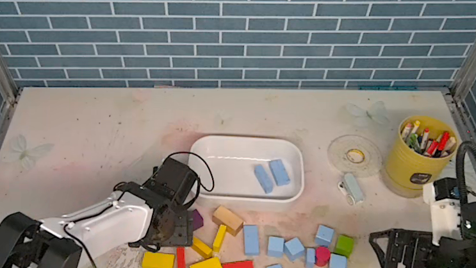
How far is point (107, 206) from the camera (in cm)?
60.9
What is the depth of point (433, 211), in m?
0.65
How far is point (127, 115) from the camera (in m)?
1.19
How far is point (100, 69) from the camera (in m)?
1.24
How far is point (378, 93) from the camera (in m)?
1.27
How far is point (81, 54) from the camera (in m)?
1.18
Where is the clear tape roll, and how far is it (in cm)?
(355, 155), 111.0 cm
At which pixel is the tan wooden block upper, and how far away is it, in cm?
(223, 216), 97.5 cm
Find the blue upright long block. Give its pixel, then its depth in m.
(250, 232), 0.966 m
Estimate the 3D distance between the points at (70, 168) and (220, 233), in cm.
38.6
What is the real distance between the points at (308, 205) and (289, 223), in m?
0.06
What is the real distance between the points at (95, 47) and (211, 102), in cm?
31.9
